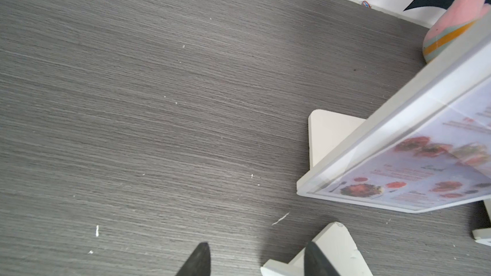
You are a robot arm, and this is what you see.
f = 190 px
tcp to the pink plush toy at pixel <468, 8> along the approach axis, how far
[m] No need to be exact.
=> The gripper's remaining advance to be level with the pink plush toy at pixel <468, 8> is 0.23 m.
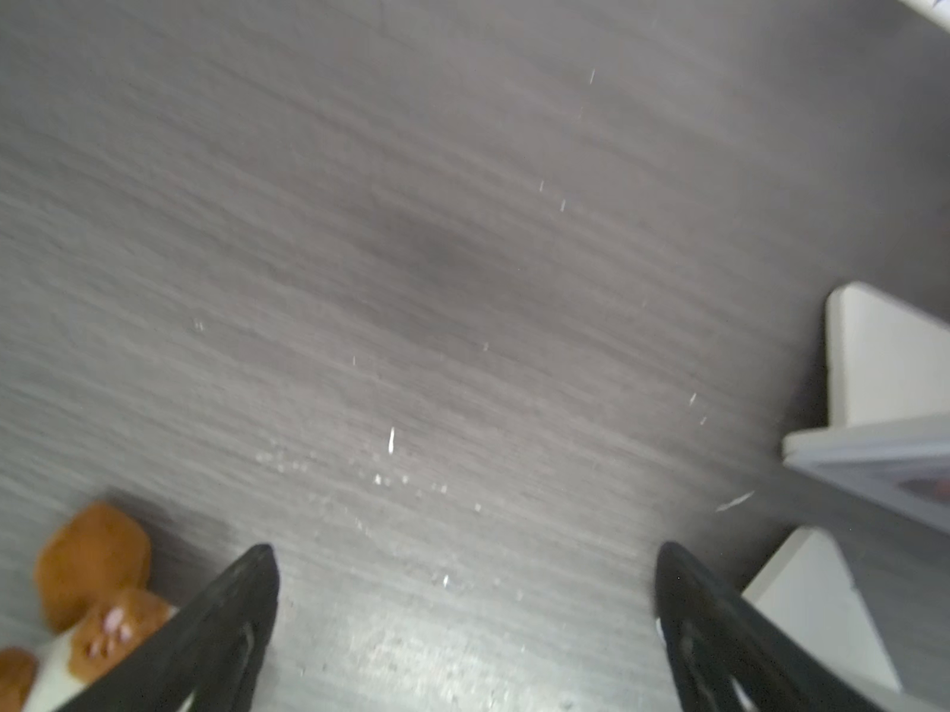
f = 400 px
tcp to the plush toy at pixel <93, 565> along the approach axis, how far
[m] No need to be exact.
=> The gripper's remaining advance to be level with the plush toy at pixel <93, 565> is 0.04 m.
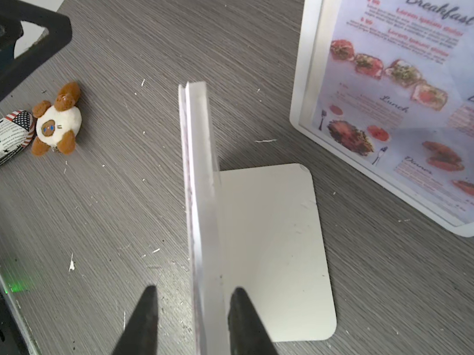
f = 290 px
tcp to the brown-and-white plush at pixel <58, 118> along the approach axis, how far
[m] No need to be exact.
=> The gripper's remaining advance to be level with the brown-and-white plush at pixel <58, 118> is 0.30 m.
